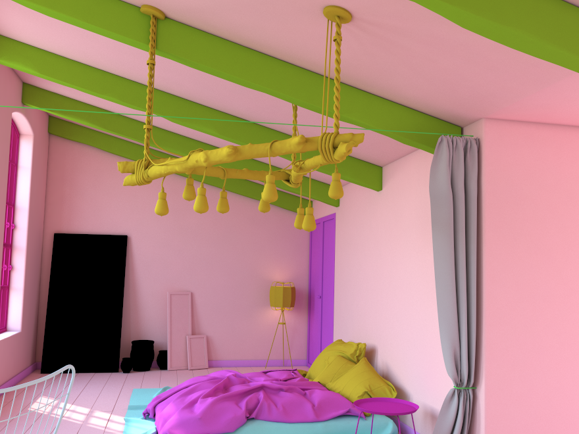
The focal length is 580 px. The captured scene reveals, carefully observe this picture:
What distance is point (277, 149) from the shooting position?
3.71 meters

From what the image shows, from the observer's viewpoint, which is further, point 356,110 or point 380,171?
point 380,171

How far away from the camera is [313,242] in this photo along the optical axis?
1033 cm

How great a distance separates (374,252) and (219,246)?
380cm

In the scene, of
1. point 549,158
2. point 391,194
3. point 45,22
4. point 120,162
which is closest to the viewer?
point 120,162

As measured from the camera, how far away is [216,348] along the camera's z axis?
395 inches

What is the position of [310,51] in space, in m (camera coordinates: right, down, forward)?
(0.16, -1.26, 4.46)

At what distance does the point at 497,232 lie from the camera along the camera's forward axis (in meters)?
4.65

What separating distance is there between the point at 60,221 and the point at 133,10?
236 inches

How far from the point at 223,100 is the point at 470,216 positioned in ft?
9.70

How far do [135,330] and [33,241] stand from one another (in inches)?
85.2

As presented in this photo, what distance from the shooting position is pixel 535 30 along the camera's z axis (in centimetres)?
293

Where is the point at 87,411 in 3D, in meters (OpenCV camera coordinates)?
(-2.30, 2.23, 6.70)

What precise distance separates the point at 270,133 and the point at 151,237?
4.09 m

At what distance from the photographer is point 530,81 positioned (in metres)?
3.90

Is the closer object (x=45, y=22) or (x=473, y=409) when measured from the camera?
(x=473, y=409)

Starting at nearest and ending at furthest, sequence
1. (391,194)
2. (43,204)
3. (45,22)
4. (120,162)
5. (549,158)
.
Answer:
1. (120,162)
2. (549,158)
3. (45,22)
4. (391,194)
5. (43,204)

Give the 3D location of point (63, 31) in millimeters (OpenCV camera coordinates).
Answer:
(-2146, -1759, 5623)

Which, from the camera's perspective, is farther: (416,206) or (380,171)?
(380,171)

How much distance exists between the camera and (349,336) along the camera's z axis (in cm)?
796

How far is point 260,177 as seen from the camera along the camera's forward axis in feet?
15.9

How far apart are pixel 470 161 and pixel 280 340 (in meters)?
6.34

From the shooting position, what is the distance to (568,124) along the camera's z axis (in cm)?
484
